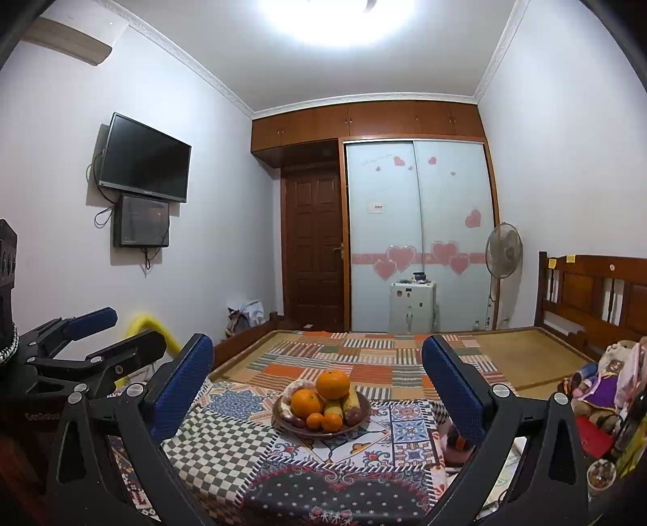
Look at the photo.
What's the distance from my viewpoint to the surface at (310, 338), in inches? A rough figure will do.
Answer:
Looks like 59 inches.
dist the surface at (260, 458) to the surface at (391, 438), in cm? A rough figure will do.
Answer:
approx 23 centimeters
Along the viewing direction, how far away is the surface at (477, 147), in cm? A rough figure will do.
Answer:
Around 193 centimeters.
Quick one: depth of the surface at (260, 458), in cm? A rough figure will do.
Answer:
31 centimeters from the camera.
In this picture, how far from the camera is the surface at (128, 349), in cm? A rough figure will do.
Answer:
The camera is 10 centimeters from the surface at (128, 349).
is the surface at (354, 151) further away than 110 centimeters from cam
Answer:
yes
